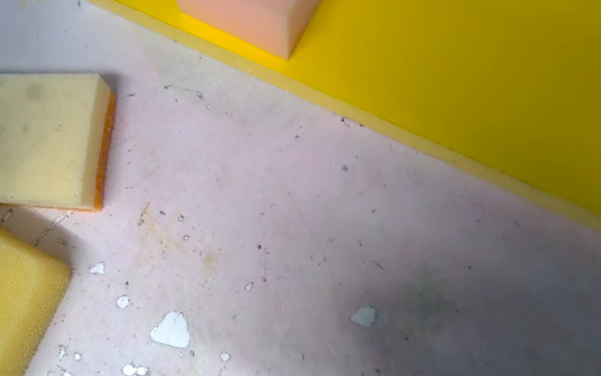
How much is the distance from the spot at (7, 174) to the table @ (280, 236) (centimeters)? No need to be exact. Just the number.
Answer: 15
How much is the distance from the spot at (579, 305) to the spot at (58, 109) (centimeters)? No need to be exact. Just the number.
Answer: 28
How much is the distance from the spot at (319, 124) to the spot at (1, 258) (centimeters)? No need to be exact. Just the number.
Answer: 18
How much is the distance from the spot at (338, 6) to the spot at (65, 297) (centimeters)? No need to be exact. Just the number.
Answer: 21
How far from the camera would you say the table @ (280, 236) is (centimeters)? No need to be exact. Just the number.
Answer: 17
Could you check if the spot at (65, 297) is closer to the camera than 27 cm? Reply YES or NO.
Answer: YES
